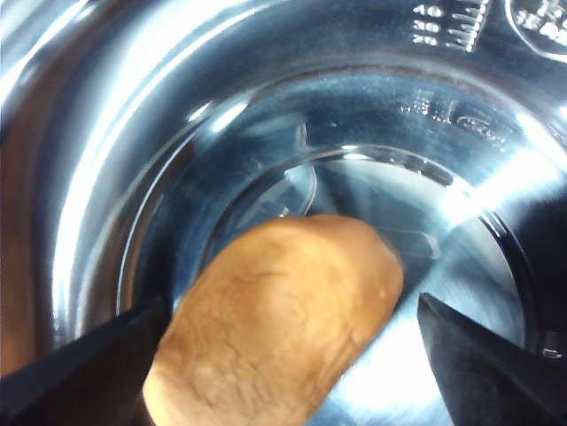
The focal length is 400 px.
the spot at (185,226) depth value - 168 millimetres
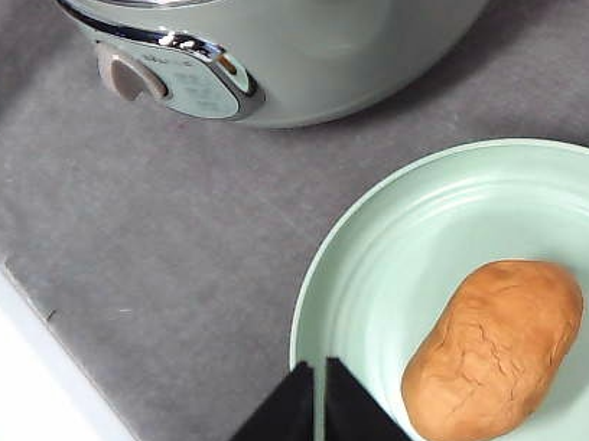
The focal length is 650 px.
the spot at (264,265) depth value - 366 millimetres
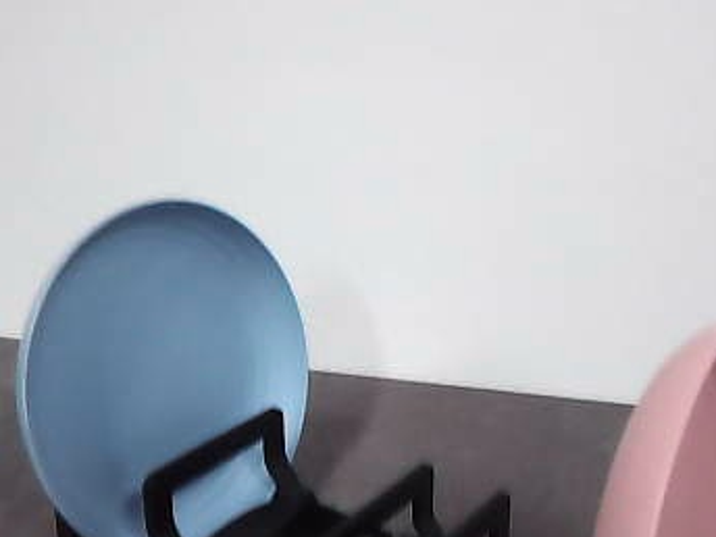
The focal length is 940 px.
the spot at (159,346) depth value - 534 millimetres
